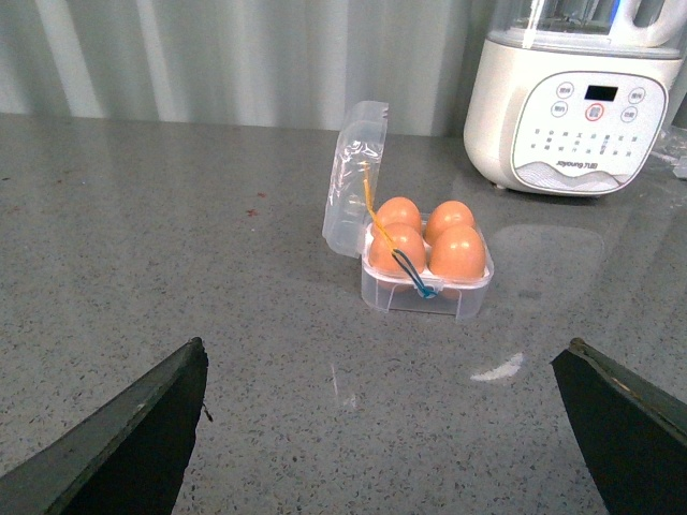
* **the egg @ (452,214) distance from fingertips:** 0.27 m.
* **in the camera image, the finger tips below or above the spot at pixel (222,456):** Above.
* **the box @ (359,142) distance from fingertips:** 0.20 m.
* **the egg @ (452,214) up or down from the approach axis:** Down.
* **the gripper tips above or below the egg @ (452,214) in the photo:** Below.
